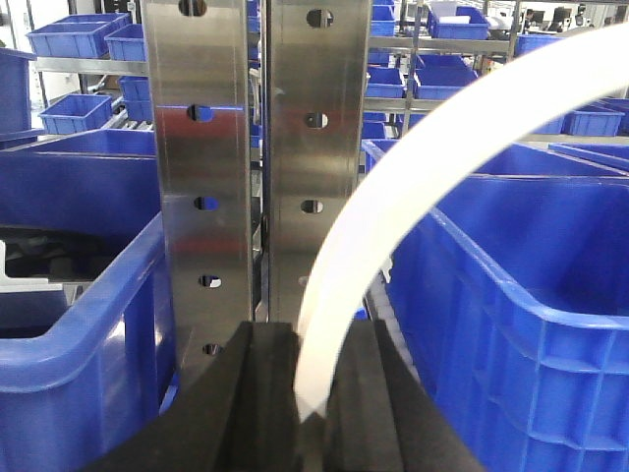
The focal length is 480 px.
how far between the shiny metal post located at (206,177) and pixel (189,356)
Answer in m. 0.146 m
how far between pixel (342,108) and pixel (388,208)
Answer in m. 0.157 m
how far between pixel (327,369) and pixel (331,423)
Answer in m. 0.010 m
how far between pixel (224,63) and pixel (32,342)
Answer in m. 0.139 m
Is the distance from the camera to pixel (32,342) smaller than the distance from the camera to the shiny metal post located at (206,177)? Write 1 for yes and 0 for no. 1
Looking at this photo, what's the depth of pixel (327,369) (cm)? 8.9 cm
